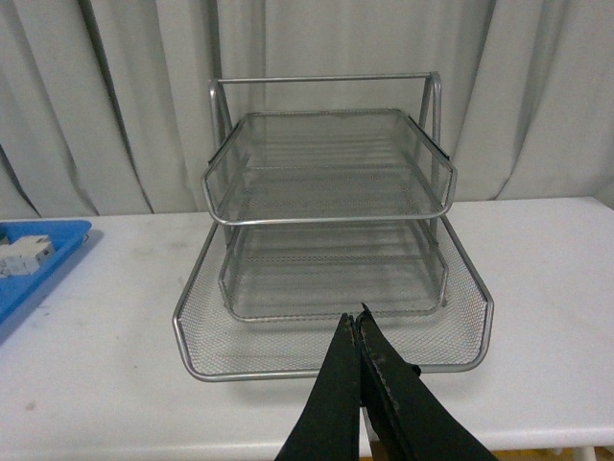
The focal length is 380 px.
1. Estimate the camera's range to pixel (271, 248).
630 mm
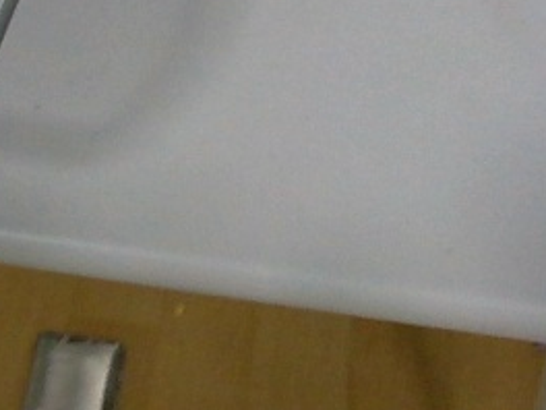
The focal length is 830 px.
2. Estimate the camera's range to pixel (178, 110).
344 mm
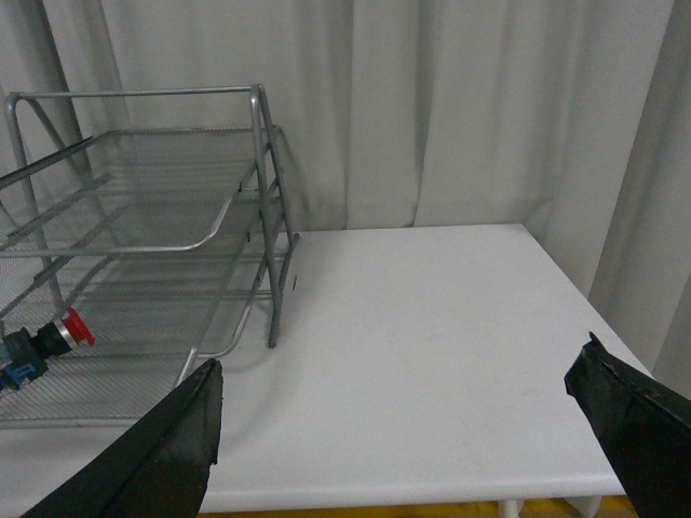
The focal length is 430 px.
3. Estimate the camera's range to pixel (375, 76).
614 mm
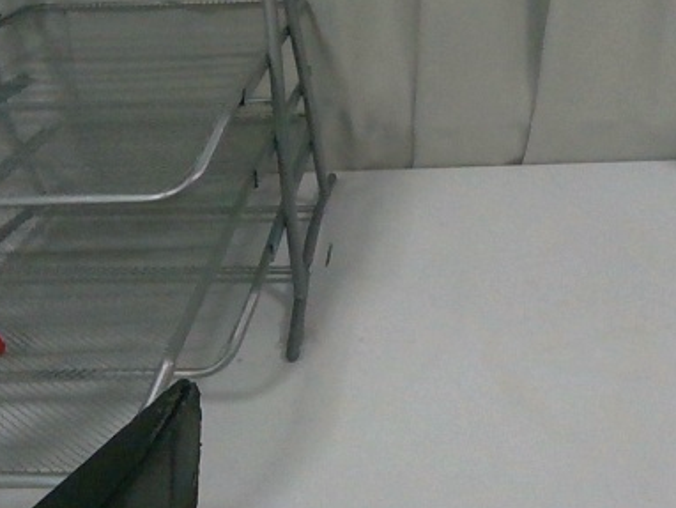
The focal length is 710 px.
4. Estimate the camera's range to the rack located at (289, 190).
523 mm
